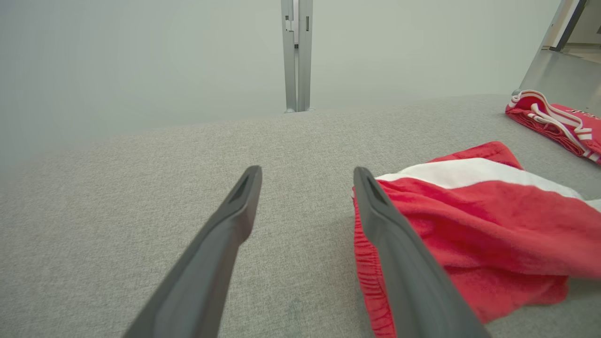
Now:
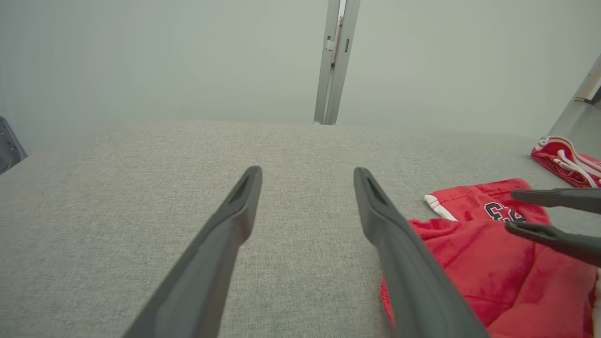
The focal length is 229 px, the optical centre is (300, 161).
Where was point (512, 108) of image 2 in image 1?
[482, 66]
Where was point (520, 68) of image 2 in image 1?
[486, 24]
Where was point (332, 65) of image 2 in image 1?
[296, 46]
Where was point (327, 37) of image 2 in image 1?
[285, 17]
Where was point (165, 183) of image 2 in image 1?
[120, 208]
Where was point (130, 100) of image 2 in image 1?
[86, 116]
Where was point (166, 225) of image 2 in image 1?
[125, 257]
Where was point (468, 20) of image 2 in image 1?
out of view
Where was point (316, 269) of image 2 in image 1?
[294, 278]
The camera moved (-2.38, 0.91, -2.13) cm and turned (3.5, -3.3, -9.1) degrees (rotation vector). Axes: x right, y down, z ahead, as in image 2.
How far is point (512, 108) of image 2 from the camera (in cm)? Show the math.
In image 1: (482, 66)
Lens distortion: too large to triangulate
Depth ~ 81.6 cm
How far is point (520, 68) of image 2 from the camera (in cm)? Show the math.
In image 1: (486, 24)
Lens distortion: too large to triangulate
Depth ~ 73.3 cm
